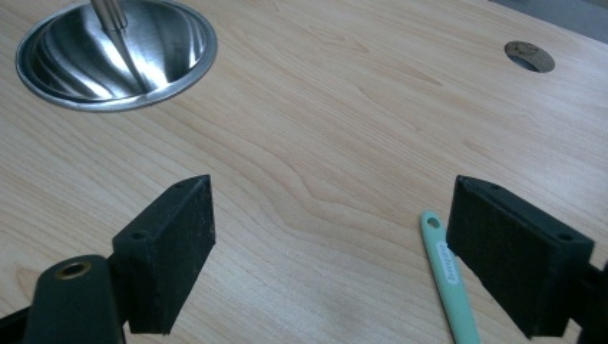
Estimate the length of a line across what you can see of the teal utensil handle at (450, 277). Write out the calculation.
True span ≈ 1.3 cm
Edge pixels: (437, 281), (459, 275)
Span in pixels = sqrt((459 - 437)^2 + (281 - 275)^2) = 23 px
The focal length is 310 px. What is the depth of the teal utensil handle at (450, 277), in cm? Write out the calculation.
Depth = focal length * true span / span in pixels = 310 * 1.3 / 23 = 17.5 cm
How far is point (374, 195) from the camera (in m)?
0.20
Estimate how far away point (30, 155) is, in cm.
19.0
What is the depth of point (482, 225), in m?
0.09
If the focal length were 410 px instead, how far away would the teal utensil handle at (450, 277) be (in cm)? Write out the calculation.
Depth = focal length * true span / span in pixels = 410 * 1.3 / 23 = 23.2 cm
